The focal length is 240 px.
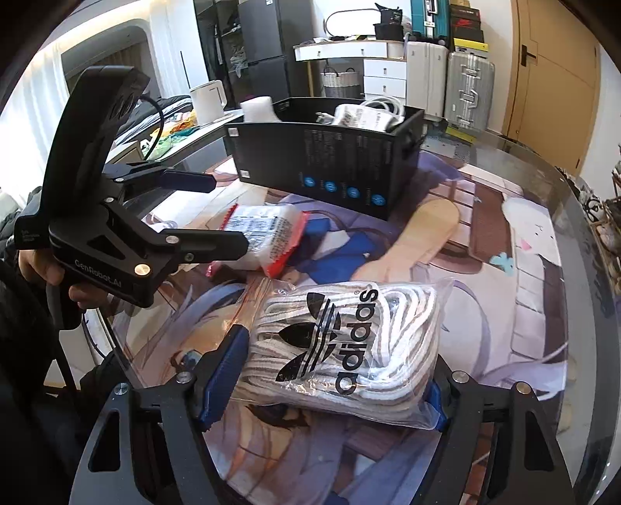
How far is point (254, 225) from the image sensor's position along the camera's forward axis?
157 millimetres

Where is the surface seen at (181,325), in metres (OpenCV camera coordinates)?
(-0.097, 0.038, 0.140)

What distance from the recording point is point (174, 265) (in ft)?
0.338

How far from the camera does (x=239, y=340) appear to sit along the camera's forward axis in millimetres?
96

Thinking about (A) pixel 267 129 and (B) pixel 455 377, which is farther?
(A) pixel 267 129

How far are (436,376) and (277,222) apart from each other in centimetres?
13.0

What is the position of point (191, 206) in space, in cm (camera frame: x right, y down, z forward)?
(-14.8, -7.1, 23.4)

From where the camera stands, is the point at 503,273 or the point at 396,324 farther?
the point at 503,273

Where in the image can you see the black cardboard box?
[326,155]

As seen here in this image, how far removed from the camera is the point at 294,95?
1.861 meters

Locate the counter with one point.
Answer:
(523, 272)

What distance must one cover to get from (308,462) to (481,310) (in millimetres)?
137

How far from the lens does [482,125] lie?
1195 mm

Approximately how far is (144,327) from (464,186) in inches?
13.14

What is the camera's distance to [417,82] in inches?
49.32

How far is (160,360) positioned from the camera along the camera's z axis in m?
0.123

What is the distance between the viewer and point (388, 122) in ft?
0.613

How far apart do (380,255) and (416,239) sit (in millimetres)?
35

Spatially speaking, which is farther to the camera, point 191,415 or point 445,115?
point 445,115
